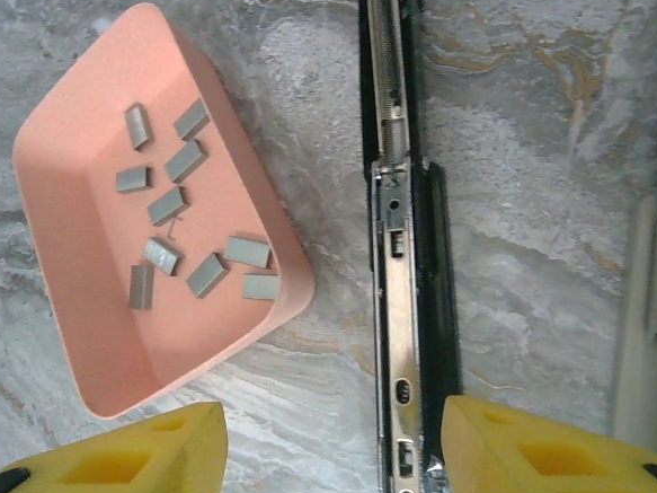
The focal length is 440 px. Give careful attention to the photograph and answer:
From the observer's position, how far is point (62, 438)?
0.280m

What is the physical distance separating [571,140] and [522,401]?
104 mm

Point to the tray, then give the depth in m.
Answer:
(91, 367), 0.223 m

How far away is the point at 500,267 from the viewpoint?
0.178 metres

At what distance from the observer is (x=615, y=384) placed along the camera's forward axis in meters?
0.157

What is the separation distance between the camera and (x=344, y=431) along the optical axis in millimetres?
199

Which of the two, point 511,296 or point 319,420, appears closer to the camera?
point 511,296

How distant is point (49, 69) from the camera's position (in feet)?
1.073

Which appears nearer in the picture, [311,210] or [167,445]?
[167,445]

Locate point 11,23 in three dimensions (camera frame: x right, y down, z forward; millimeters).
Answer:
(-255, -179, 355)

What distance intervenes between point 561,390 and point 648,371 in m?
0.029

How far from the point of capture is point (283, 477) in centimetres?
21.0

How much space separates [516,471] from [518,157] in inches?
5.72

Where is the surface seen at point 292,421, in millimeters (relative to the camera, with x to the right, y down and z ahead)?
(-17, 84, 211)

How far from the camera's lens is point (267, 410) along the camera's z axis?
0.713 feet

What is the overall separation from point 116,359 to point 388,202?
0.171 meters

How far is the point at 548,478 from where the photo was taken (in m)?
0.060
